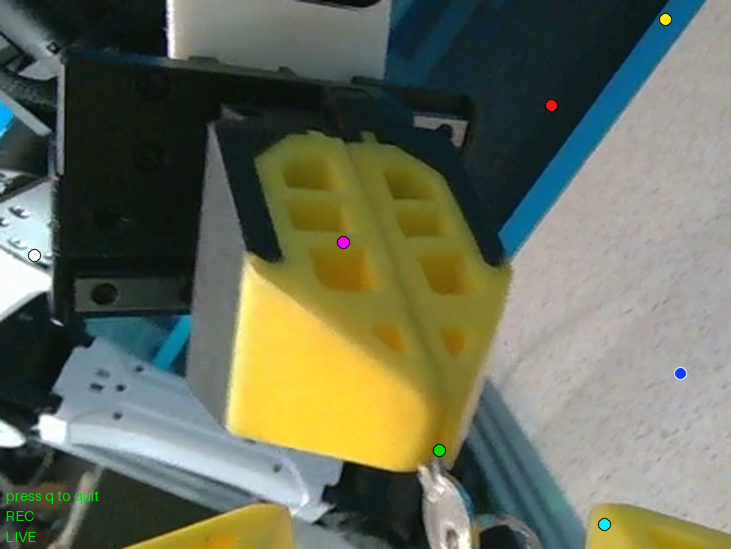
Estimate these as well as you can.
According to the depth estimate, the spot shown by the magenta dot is 121 mm from the camera.
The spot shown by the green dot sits 111 mm from the camera.
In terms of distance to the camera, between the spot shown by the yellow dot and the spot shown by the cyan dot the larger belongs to the spot shown by the yellow dot.
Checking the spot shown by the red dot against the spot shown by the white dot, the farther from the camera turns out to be the spot shown by the red dot.
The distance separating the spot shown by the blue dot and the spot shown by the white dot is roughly 405 mm.
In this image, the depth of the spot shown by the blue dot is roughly 486 mm.
